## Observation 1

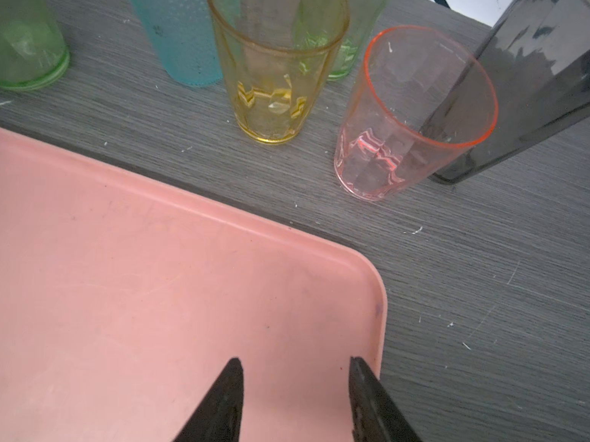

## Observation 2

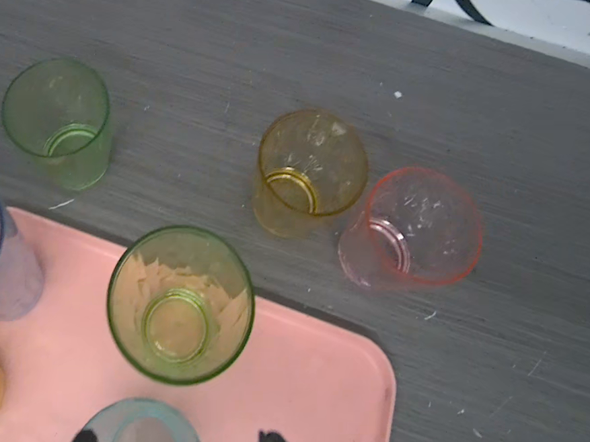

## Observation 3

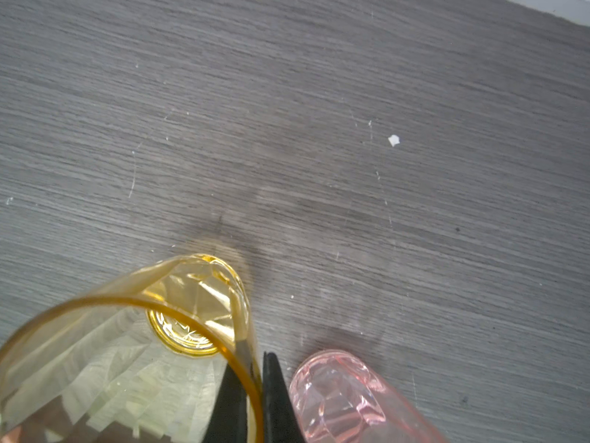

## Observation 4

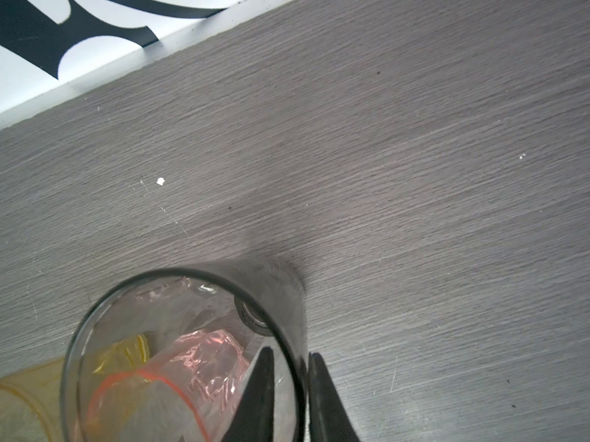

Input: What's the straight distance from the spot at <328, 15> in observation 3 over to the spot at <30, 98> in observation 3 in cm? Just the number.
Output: 20.5
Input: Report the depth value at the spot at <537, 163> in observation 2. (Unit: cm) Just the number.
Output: 52.2
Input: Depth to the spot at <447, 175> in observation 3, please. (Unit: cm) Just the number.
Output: 18.5
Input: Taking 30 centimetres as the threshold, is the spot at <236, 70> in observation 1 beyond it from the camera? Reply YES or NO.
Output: NO
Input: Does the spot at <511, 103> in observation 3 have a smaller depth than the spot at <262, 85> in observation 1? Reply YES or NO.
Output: NO
